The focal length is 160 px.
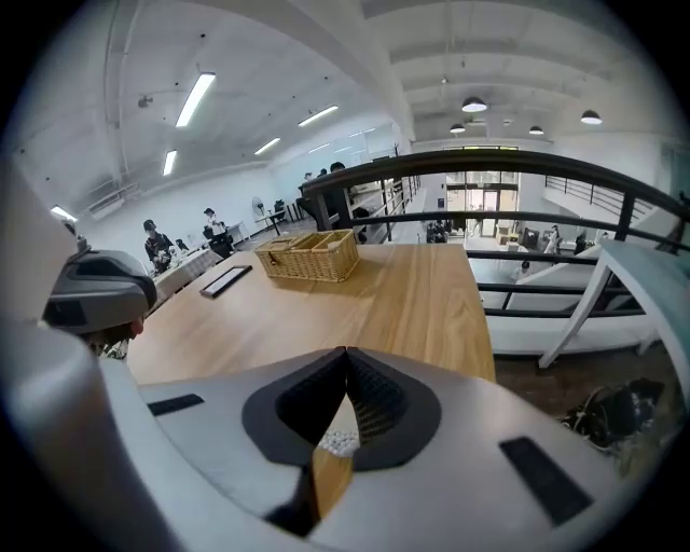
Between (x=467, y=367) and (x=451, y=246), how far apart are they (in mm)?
350

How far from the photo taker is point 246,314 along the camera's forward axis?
0.364 meters

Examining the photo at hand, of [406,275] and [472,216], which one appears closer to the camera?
[406,275]

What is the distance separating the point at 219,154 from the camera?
4184 millimetres

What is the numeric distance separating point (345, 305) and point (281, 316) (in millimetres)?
142

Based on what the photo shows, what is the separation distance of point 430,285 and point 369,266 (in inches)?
6.47

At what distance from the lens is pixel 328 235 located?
47.5 centimetres

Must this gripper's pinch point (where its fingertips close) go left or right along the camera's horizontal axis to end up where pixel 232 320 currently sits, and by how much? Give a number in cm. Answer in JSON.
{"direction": "left", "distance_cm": 28.5}

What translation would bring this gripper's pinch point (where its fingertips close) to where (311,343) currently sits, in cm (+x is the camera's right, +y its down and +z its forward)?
(-5.4, 6.7, 15.0)

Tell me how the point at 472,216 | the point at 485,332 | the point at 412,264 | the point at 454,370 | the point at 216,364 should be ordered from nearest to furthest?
1. the point at 454,370
2. the point at 485,332
3. the point at 216,364
4. the point at 412,264
5. the point at 472,216

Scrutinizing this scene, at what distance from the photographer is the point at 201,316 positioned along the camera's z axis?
40.1 cm

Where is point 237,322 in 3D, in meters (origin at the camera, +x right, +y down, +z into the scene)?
(-0.266, 0.124, 0.342)

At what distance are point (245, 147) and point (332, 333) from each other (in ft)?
25.533

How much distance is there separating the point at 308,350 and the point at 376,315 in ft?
0.424

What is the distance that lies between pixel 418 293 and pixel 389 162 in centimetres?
53.1

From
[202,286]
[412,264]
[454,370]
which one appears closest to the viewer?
[454,370]

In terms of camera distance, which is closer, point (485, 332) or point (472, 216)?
point (485, 332)

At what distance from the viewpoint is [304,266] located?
41.2 centimetres

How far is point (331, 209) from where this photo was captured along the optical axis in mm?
1965

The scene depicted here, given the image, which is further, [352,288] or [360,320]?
[352,288]

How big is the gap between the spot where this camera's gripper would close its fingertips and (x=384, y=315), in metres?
0.182

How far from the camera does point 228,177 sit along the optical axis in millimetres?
4864

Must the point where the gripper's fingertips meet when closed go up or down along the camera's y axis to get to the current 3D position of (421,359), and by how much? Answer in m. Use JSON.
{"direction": "down", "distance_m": 0.064}

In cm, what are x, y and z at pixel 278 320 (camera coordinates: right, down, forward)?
(-14.6, 10.4, 32.2)

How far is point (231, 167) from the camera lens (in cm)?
466.8

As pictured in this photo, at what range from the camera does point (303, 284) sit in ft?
1.388

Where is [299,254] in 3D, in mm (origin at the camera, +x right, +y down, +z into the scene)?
(-121, -42, 395)
